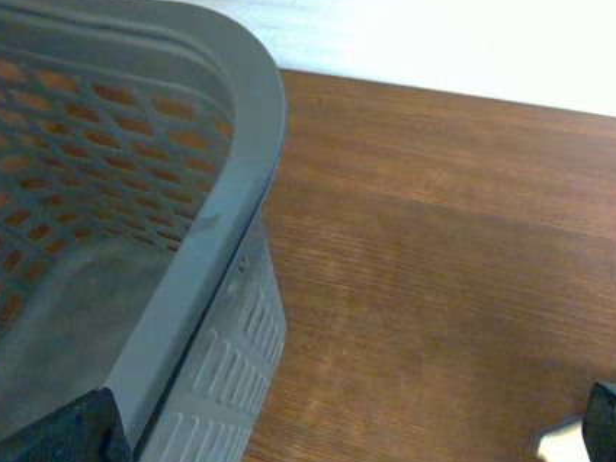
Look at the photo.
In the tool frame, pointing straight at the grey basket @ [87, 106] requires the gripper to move up.
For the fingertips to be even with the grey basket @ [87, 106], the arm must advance 0.201 metres.
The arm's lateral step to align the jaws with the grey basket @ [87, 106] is 0.151 metres left.
